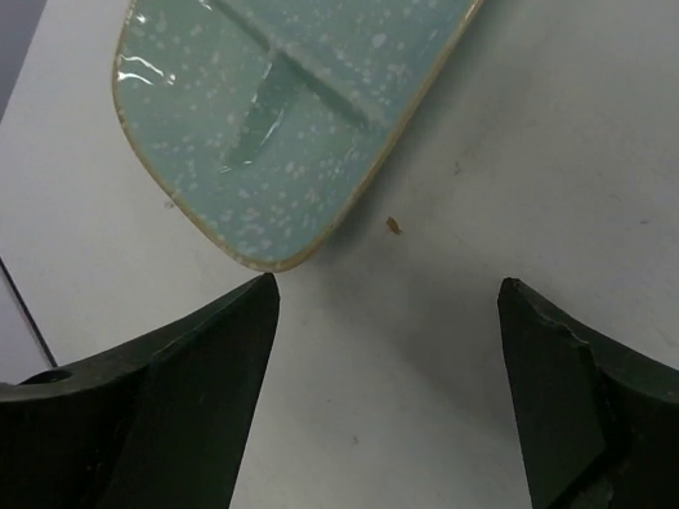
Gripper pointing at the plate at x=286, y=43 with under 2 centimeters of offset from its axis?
nope
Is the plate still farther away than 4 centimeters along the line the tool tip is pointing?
yep
